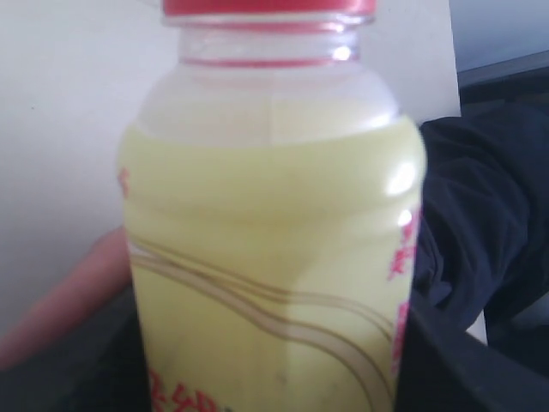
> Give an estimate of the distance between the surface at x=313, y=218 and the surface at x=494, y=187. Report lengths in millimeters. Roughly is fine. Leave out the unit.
374
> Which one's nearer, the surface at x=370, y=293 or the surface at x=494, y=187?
surface at x=370, y=293
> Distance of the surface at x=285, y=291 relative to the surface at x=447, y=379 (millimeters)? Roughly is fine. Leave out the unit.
29
